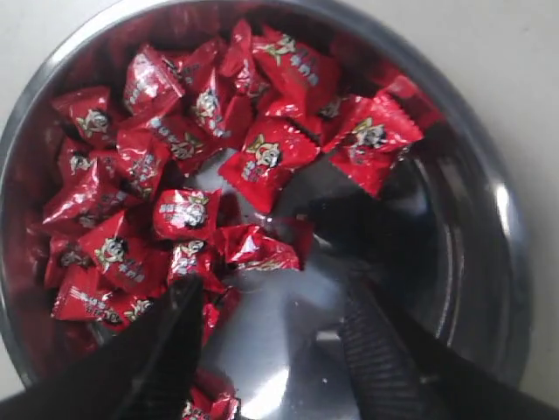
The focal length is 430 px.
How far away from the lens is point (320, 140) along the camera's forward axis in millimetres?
181

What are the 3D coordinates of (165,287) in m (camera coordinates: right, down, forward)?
(-0.054, 0.046, 0.209)

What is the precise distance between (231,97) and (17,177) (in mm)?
109

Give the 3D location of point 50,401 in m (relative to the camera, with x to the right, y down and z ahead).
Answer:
(-0.032, 0.030, 0.062)

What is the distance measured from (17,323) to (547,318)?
0.769 feet

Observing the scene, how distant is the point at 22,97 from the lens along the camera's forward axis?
0.634 feet

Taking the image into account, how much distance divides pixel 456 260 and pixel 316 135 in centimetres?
7.8

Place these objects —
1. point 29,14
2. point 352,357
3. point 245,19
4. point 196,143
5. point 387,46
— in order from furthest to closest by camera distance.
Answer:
point 29,14
point 196,143
point 245,19
point 387,46
point 352,357

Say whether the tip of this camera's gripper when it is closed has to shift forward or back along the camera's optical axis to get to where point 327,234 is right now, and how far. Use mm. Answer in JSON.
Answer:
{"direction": "forward", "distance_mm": 79}

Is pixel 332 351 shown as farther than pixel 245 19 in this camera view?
Yes

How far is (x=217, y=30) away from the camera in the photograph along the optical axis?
188 mm

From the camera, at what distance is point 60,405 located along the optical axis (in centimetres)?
6.0

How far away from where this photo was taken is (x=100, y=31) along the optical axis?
7.13 inches

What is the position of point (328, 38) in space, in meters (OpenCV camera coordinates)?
(0.020, -0.060, 0.168)

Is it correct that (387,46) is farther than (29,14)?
No

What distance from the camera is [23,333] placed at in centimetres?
20.5

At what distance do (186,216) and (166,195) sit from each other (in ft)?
0.051

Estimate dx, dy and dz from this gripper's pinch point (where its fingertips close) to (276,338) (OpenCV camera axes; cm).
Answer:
(0.0, 3.9, 8.8)

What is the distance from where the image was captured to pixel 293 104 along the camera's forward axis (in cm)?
17.9

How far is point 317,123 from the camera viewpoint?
179 mm

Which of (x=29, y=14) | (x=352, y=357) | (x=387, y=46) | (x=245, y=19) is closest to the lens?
(x=352, y=357)

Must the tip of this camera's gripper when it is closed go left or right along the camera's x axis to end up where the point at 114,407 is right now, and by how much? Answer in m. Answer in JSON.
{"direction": "left", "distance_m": 0.022}

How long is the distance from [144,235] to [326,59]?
4.51 inches

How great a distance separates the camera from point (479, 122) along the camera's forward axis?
0.145 m

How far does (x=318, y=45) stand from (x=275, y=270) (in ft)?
0.340

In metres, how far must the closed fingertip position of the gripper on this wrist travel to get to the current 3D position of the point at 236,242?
0.075
